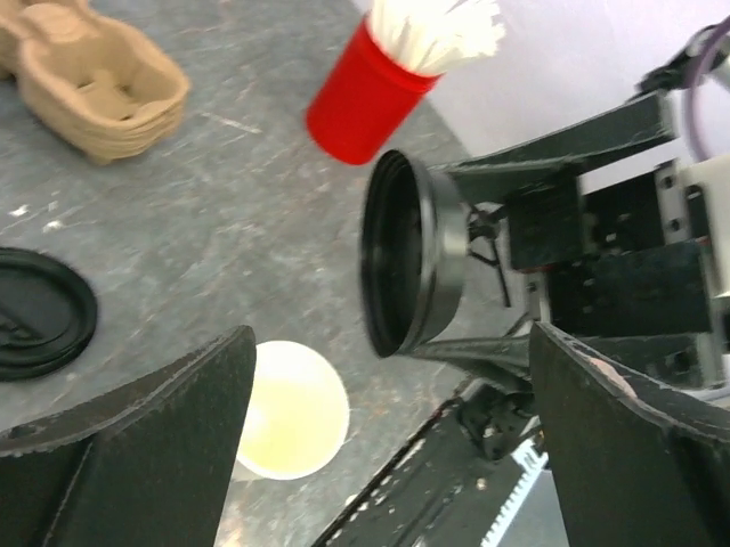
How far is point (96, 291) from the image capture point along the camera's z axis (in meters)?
0.404

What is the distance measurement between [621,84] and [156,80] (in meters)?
0.580

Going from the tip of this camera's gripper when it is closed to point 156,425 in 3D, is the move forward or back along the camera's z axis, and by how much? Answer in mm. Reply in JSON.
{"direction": "back", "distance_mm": 59}

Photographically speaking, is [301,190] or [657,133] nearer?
[657,133]

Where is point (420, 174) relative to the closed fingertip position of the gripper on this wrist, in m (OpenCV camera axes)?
(0.013, -0.056, 0.034)

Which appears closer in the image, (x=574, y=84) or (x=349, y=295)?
(x=349, y=295)

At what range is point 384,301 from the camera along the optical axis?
230 mm

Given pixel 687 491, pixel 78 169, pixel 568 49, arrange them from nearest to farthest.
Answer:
1. pixel 687 491
2. pixel 78 169
3. pixel 568 49

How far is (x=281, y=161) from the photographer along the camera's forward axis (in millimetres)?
573

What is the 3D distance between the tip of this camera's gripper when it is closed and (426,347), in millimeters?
63

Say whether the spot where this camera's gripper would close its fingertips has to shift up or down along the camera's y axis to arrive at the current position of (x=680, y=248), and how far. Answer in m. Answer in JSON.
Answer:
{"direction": "up", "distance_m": 0.029}

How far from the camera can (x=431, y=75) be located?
20.70 inches

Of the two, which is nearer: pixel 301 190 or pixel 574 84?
pixel 301 190

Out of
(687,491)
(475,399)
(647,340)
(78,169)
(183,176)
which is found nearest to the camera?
(687,491)

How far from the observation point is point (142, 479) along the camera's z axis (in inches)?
3.33

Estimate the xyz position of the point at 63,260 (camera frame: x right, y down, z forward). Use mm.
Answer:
(-238, -10, 402)

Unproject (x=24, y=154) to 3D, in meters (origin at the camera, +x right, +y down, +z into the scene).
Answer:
(-0.283, -0.099, 0.427)

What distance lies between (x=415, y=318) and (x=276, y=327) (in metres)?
0.309

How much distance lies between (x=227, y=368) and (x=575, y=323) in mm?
175

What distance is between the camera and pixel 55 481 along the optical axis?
0.210 ft

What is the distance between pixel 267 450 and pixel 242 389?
0.218 m

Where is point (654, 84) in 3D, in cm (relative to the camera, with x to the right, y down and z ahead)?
(27.2, -17.8, 44.4)

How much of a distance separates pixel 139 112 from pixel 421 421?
0.384m

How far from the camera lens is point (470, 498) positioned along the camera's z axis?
1.591 feet

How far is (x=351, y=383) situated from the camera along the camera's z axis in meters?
0.484

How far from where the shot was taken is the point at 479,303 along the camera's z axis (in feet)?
2.089

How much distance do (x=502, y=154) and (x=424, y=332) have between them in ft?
0.312
